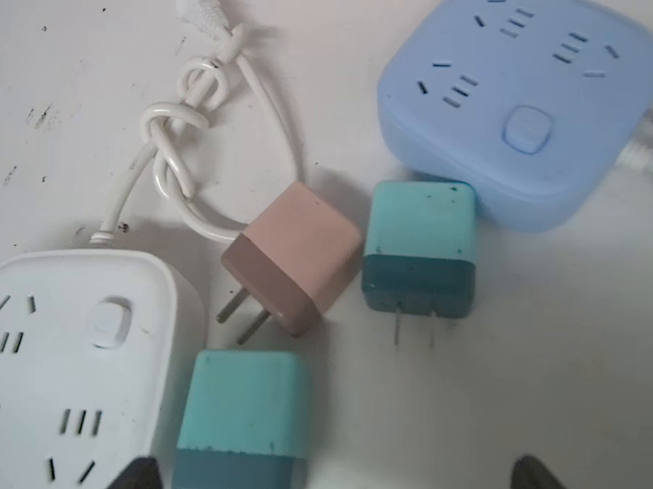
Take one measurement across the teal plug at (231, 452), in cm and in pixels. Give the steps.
Actual size ≈ 4.5 cm
Edge pixels: (176, 450), (308, 456)
Size in pixels = √((308 - 176)² + (456 - 450)²) = 132 px
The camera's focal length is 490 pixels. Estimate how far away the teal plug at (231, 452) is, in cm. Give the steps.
Depth = focal length · actual size / size in pixels = 490 · 4.5 / 132 = 16.7 cm
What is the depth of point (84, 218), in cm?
24.7
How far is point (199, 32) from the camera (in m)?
0.292
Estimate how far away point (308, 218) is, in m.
0.196
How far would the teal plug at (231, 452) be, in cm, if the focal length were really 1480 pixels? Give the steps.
Depth = focal length · actual size / size in pixels = 1480 · 4.5 / 132 = 50.5 cm
